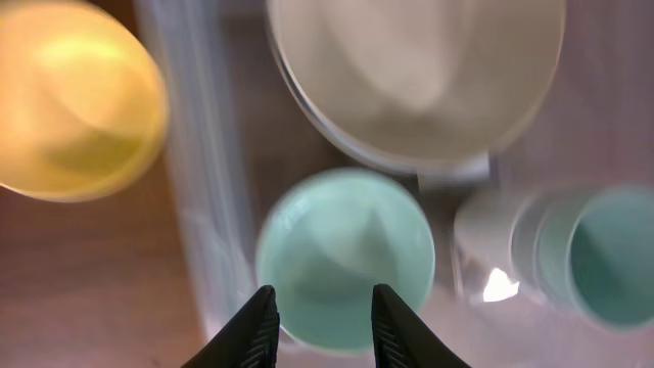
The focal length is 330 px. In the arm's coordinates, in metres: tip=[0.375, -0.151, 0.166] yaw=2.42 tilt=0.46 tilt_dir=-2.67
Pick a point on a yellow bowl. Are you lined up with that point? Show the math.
Yellow bowl: pixel (85, 102)
Spot straight below the gripper: (286, 221)
Error right in the image ≈ -0.144 m
Error up in the image ≈ 0.086 m
Image right, in the arm's axes = (cos(yaw), sin(yaw)) = (cos(2.42), sin(2.42)) = (-0.751, 0.661)
Image up, in the arm's axes = (-sin(yaw), cos(yaw)) = (-0.661, -0.751)
Move = error right × image right + error up × image up = -0.144 × (-0.751, 0.661) + 0.086 × (-0.661, -0.751) = (0.051, -0.160) m
Goal = tip + move = (0.375, -0.151) + (0.051, -0.160) = (0.426, -0.311) m
Length of the move = √(0.051² + (-0.160)²) = 0.168 m
Lined up (within 0.02 m)? 0.168 ≥ 0.02, so no
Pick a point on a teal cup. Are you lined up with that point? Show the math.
Teal cup: pixel (596, 234)
Spot straight below the gripper: (286, 221)
Error right in the image ≈ 0.167 m
Error up in the image ≈ 0.006 m (as if seen from straight overhead; perspective puts the point's pixel below the landing spot)
Image right, in the arm's axes = (cos(yaw), sin(yaw)) = (cos(2.42), sin(2.42)) = (-0.751, 0.661)
Image up, in the arm's axes = (-sin(yaw), cos(yaw)) = (-0.661, -0.751)
Move = error right × image right + error up × image up = 0.167 × (-0.751, 0.661) + 0.006 × (-0.661, -0.751) = (-0.129, 0.106) m
Goal = tip + move = (0.375, -0.151) + (-0.129, 0.106) = (0.246, -0.045) m
Length of the move = √((-0.129)² + 0.106²) = 0.167 m
Lined up (within 0.02 m)? 0.167 ≥ 0.02, so no
